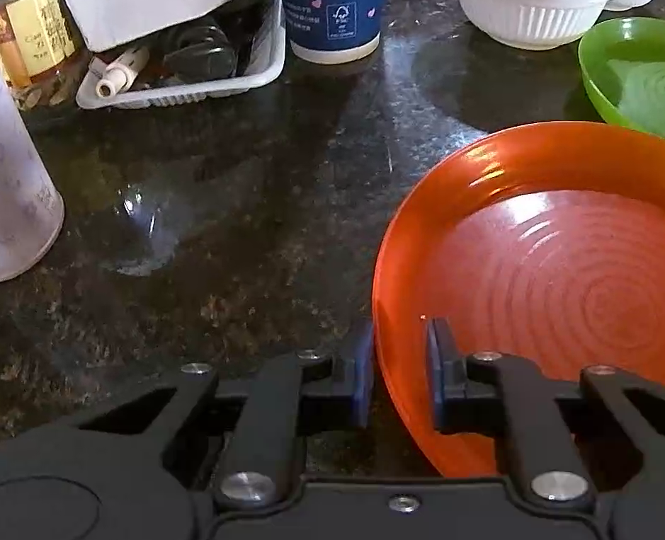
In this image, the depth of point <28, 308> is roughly 22.3 centimetres.
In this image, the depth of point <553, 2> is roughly 26.7 centimetres.
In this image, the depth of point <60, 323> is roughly 21.7 centimetres.
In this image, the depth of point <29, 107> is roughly 30.5 centimetres.
